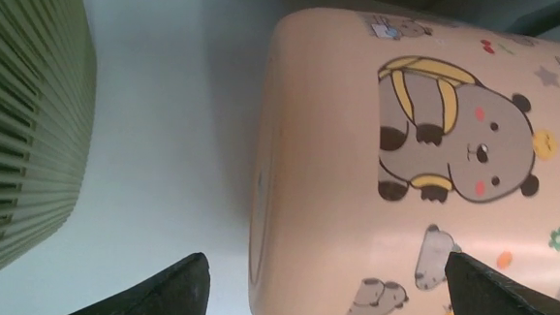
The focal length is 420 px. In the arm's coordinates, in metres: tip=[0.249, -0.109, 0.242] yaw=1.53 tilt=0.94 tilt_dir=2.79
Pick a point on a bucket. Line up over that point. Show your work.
Bucket: pixel (525, 152)
Where the gripper would land: (293, 252)
Offset right in the image ≈ 0.105 m
Offset up in the image ≈ 0.046 m
Image right, in the arm's axes = (cos(yaw), sin(yaw)) = (cos(1.53), sin(1.53)) = (0.041, 0.999)
Image up, in the arm's axes = (-sin(yaw), cos(yaw)) = (-0.999, 0.041)
Move = offset right * image right + offset up * image up = 0.105 * (0.041, 0.999) + 0.046 * (-0.999, 0.041) = (-0.042, 0.107) m
Goal = tip + move = (0.249, -0.109) + (-0.042, 0.107) = (0.207, -0.002) m
Length of the move = sqrt((-0.042)^2 + 0.107^2) = 0.115 m
Already lined up (within 0.02 m)? 0.115 >= 0.02, so no
